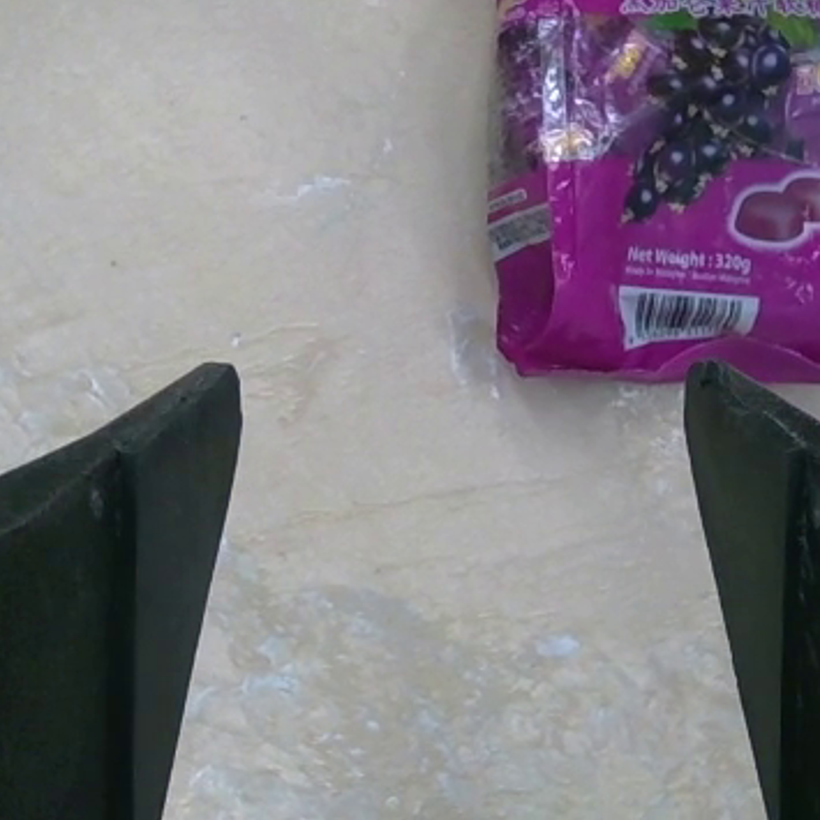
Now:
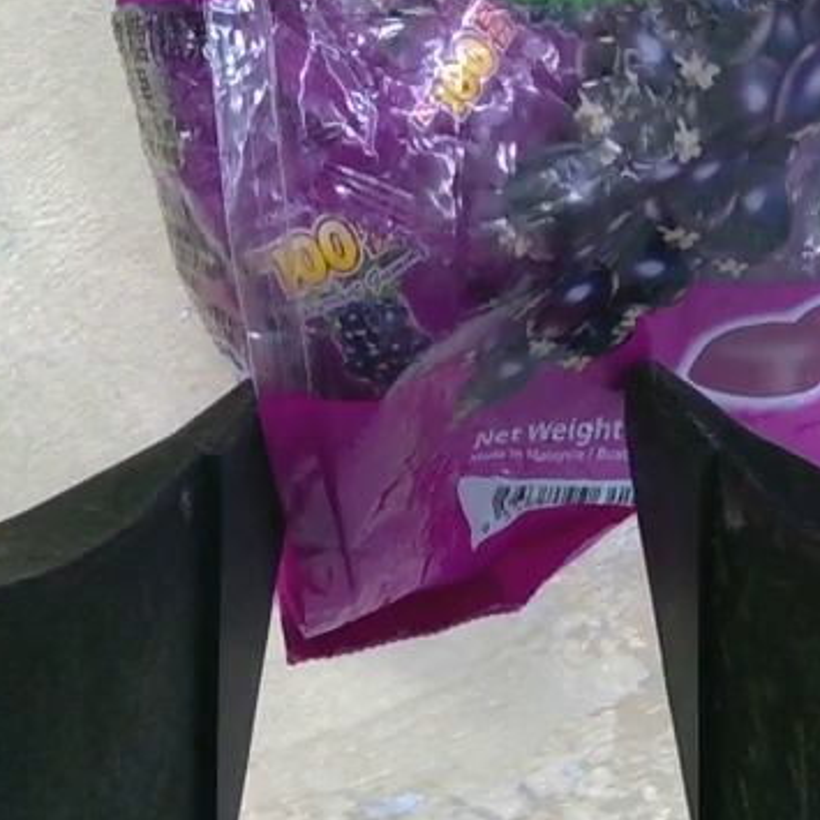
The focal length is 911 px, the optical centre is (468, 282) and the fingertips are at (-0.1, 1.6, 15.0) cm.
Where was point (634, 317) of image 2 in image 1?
[704, 181]
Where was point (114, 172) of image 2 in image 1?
[446, 161]
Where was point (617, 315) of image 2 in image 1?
[696, 178]
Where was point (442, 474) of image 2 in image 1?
[610, 275]
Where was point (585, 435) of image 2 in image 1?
[685, 262]
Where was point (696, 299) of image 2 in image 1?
[733, 175]
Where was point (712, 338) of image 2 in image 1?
[743, 200]
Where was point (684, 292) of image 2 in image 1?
[726, 167]
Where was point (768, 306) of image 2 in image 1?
[767, 180]
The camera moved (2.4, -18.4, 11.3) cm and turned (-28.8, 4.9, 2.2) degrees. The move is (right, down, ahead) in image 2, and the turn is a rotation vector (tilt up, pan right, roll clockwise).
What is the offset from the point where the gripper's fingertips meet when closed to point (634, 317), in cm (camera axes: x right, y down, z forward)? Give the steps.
Match in image 1: (704, 181)
Lens distortion: small
With the camera's turn undone = (704, 181) rotated by (28.8, -4.9, -2.2) degrees = (647, -361)
Parallax in y = -361 − 317 = -678 px
Pixels from centre = -361 − 282 = -643 px
Depth = (focal length × move down − pixels from centre × move ahead) / parallax = (911 × (-18.4) − (-643) × 11.3) / (-678) = (-16762.4 − (-7265.9)) / (-678) = -9496.5 / (-678) = 14.0 cm
Right of the camera = (x − centre x) × depth / focal length = (634 − 468) × 14.0 / 911 = 2.6 cm
Down from the camera = (y − centre y) × depth / focal length = (317 − 282) × 14.0 / 911 = 0.5 cm
Offset = (right, down, depth) − fingertips = (2.6, 0.5, 14.0) − (-0.1, 1.6, 15.0) = (2.7, -1.1, -1.0) cm
Would the fingertips close on that exact spot? maybe
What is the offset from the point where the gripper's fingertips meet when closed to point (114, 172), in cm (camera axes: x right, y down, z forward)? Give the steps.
Match in image 1: (446, 161)
Lens distortion: small
With the camera's turn undone = (446, 161) rotated by (28.8, -4.9, -2.2) degrees = (335, -389)
Parallax in y = -389 − 172 = -561 px
Pixels from centre = -389 − 282 = -671 px
Depth = (focal length × move down − pixels from centre × move ahead) / parallax = (911 × (-18.4) − (-671) × 11.3) / (-561) = (-16762.4 − (-7582.3)) / (-561) = -9180.1 / (-561) = 16.4 cm
Right of the camera = (x − centre x) × depth / focal length = (114 − 468) × 16.4 / 911 = -6.4 cm
Down from the camera = (y − centre y) × depth / focal length = (172 − 282) × 16.4 / 911 = -2.0 cm
Offset = (right, down, depth) − fingertips = (-6.4, -2.0, 16.4) − (-0.1, 1.6, 15.0) = (-6.3, -3.6, 1.4) cm
Would the fingertips close on that exact spot? no
